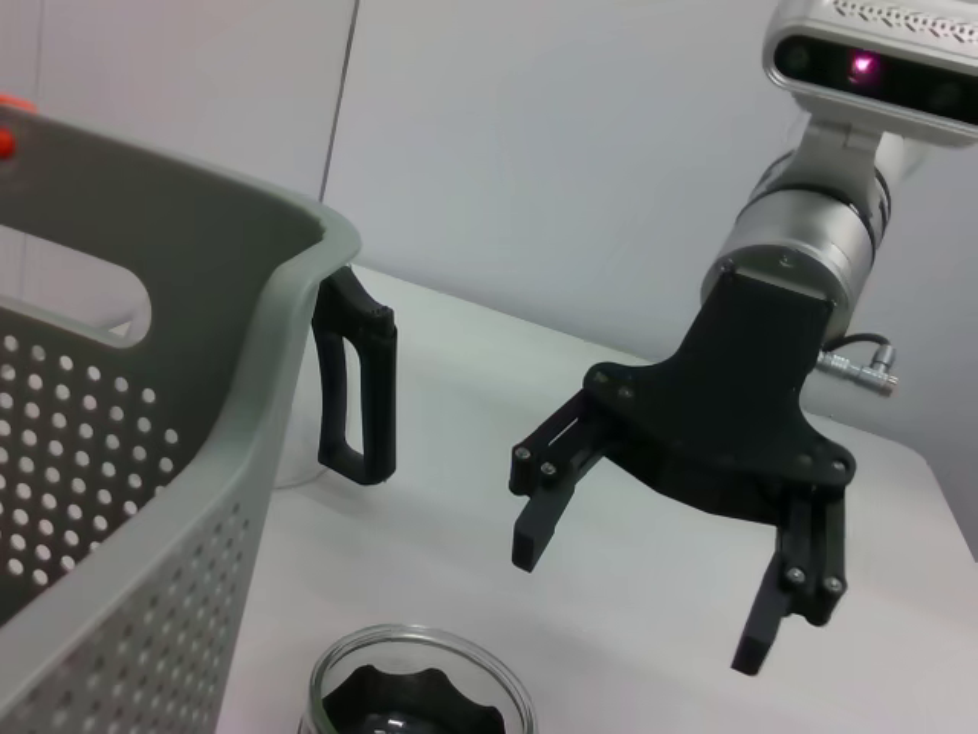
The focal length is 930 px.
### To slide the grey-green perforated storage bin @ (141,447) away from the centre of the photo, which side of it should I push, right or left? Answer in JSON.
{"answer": "right"}

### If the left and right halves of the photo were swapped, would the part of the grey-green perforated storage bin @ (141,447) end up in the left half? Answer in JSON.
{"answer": "no"}

